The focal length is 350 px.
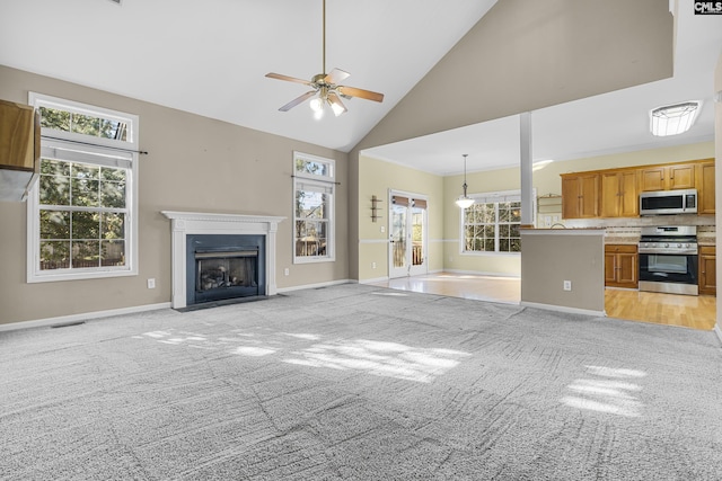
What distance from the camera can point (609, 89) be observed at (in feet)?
14.0

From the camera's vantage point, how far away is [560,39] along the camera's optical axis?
4.61 meters

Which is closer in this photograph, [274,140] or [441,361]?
[441,361]

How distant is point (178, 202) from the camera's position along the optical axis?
195 inches

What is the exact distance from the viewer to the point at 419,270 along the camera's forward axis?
8.96 meters

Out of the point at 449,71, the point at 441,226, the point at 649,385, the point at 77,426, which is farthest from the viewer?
the point at 441,226

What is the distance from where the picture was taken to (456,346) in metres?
3.18

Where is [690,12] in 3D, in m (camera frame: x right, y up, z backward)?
(2.65, 1.83, -2.79)

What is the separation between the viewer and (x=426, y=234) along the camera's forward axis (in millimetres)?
9219

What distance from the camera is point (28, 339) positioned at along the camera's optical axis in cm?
340

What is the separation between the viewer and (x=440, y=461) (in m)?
1.54

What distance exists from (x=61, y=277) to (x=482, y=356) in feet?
15.2

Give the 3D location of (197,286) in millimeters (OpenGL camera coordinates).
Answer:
(-2403, -682, -5129)

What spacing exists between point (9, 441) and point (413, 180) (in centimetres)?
813

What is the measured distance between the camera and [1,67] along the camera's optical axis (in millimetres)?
3688

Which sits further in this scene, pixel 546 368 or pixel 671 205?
pixel 671 205

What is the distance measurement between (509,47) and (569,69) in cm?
96

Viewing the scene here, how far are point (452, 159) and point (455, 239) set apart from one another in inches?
97.7

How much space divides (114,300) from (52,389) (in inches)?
94.1

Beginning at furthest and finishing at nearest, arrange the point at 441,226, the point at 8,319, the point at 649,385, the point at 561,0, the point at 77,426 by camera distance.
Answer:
1. the point at 441,226
2. the point at 561,0
3. the point at 8,319
4. the point at 649,385
5. the point at 77,426

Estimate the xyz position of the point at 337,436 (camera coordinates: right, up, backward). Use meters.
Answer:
(-0.12, -0.98, -1.74)

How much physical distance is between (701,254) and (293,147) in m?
7.26

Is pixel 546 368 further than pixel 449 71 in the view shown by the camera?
No
